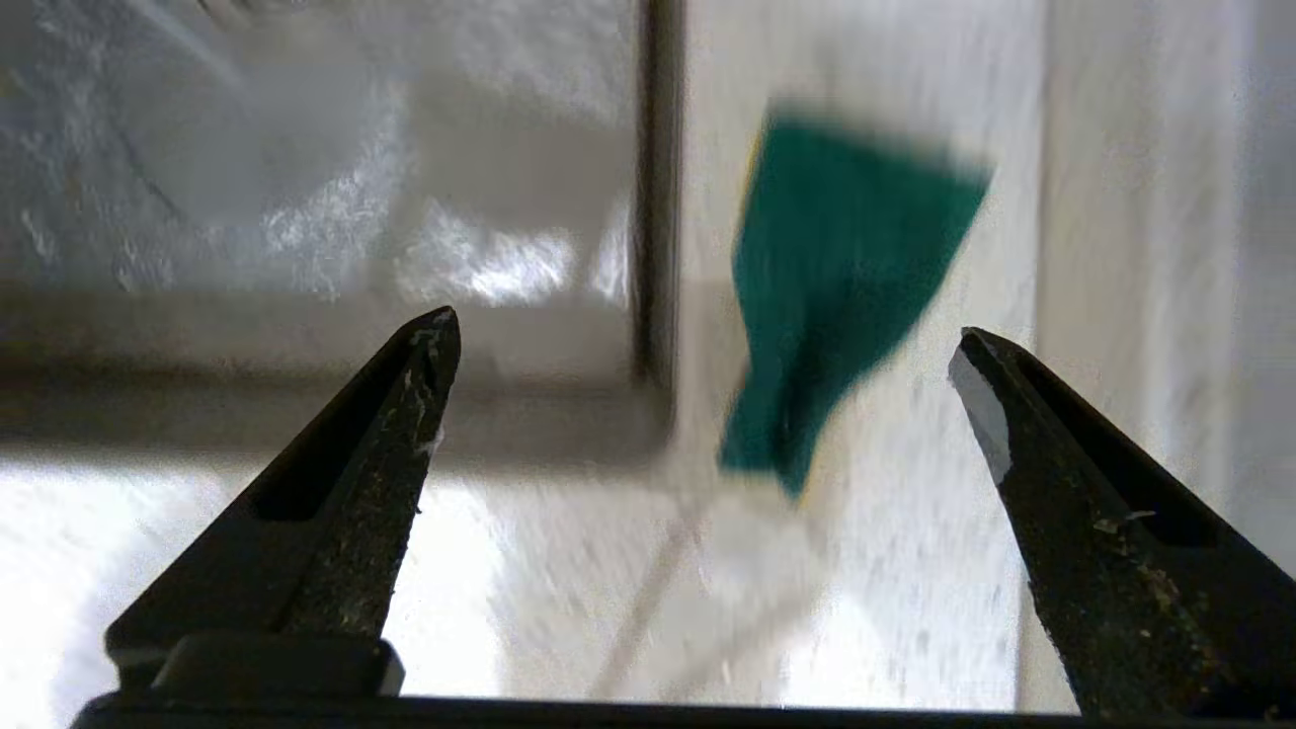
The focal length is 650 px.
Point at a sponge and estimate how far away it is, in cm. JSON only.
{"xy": [841, 293], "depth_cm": 19.1}
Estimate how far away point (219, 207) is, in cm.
20.7
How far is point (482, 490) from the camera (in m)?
0.20
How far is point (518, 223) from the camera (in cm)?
20.7
